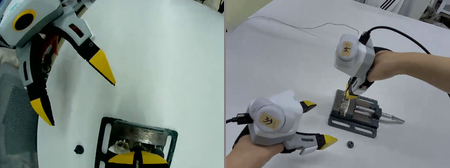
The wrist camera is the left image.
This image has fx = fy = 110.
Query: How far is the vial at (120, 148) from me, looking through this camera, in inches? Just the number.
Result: 4.9
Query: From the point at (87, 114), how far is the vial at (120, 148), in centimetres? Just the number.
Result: 9.7
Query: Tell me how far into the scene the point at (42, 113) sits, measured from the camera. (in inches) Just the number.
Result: 5.1
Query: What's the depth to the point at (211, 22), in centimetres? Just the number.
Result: 20.6
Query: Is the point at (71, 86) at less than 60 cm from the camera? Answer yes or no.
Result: Yes.
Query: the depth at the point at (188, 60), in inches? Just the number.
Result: 7.3
